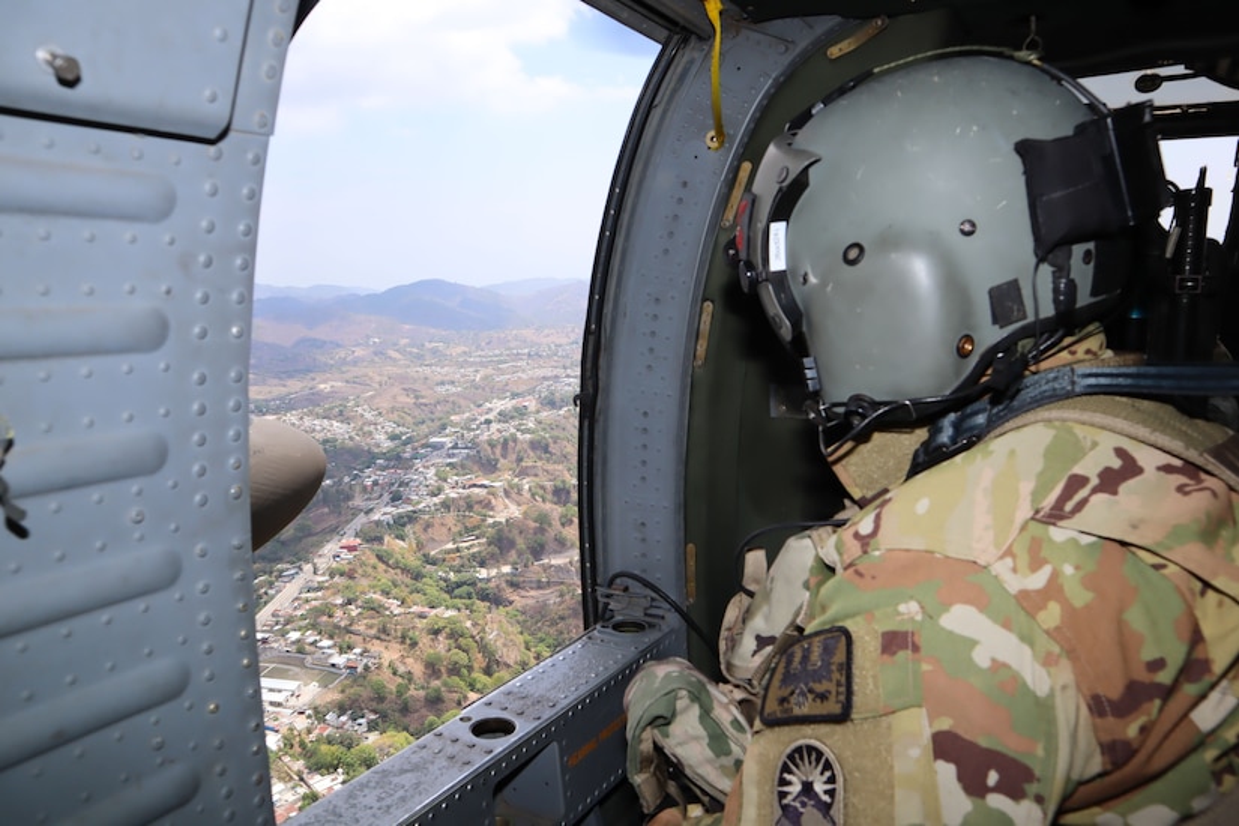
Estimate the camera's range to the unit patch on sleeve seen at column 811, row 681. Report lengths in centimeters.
71.7 cm
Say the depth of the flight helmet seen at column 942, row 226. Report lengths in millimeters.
793 mm
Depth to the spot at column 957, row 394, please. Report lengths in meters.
0.811 m
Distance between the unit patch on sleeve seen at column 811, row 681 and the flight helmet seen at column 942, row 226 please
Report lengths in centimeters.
34.1 cm
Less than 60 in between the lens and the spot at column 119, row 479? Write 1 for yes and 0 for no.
1
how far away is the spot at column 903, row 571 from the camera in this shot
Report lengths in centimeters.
71.8 cm
